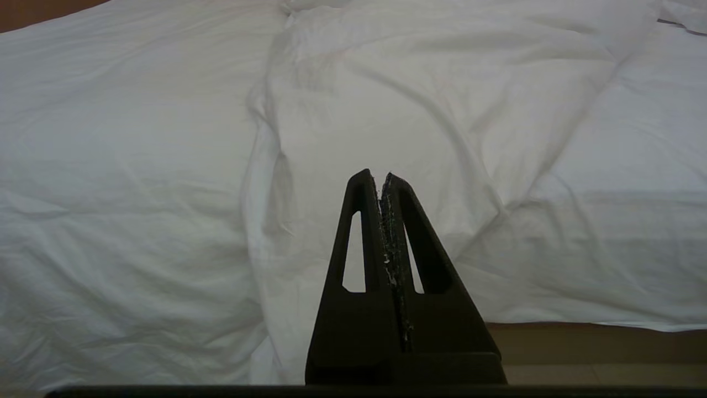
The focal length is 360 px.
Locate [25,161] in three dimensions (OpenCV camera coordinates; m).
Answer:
(-0.397, -0.046, 0.428)

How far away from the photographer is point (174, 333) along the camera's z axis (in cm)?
44.6

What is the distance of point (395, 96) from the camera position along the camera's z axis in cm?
39.5

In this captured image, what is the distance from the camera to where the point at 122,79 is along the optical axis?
0.561 meters

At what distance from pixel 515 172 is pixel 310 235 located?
232mm

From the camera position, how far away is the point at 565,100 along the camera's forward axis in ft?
1.448

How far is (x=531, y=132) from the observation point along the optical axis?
40.6cm

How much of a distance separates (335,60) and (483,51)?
19.2 centimetres

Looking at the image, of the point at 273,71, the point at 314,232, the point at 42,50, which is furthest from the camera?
the point at 42,50

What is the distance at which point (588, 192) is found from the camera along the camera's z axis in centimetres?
42.1

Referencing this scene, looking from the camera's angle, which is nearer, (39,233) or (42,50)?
(39,233)

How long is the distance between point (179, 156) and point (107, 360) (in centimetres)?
29.1

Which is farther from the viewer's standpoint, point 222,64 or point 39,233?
point 222,64

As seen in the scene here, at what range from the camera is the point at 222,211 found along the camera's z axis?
16.25 inches

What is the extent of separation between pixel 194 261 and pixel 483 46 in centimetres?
44.5

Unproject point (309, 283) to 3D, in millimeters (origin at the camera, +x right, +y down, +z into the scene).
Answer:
(-47, 86, 365)

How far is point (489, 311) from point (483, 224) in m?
0.180

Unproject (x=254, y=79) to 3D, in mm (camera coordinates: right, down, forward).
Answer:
(-157, -188, 558)

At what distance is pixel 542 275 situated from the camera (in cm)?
46.8

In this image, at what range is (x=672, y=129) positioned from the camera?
0.488m

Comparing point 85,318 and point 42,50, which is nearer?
point 85,318

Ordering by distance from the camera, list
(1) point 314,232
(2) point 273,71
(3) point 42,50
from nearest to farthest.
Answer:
(1) point 314,232, (2) point 273,71, (3) point 42,50

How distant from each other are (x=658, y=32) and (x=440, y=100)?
80.9cm
